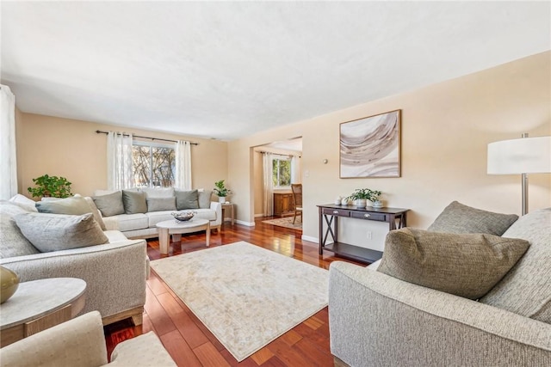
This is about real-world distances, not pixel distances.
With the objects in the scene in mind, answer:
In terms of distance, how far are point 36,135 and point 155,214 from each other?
91.0 inches

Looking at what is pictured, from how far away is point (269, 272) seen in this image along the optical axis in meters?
2.60

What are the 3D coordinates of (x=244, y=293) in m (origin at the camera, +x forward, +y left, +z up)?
(2.12, 0.30, -1.06)

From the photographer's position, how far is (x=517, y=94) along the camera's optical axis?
2162 mm

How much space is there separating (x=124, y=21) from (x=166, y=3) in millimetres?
414

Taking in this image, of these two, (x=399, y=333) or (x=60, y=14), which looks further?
(x=60, y=14)

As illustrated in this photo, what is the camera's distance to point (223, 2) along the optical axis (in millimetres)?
1423

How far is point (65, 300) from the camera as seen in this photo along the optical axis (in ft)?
3.32

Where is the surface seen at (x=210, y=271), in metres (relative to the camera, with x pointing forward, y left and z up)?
(2.65, 0.78, -1.05)

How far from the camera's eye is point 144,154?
5027 millimetres

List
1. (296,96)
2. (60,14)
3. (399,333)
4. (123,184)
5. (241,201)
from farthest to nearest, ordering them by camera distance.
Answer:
(241,201) > (123,184) > (296,96) > (60,14) > (399,333)

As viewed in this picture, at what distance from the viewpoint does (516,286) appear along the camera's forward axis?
2.56ft

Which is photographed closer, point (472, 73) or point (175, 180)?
point (472, 73)

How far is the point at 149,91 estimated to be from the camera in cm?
279

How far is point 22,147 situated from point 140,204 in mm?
1922

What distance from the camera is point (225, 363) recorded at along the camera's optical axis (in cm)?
134

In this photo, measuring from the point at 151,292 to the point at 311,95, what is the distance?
2.95 metres

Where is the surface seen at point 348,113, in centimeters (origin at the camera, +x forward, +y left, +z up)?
(350, -115, 112)

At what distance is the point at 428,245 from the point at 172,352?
5.29ft

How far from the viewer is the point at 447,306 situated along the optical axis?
782 mm

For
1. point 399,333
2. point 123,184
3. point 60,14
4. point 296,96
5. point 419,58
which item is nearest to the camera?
point 399,333

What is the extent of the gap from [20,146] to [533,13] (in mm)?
6113

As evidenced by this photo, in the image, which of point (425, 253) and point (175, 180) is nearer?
point (425, 253)
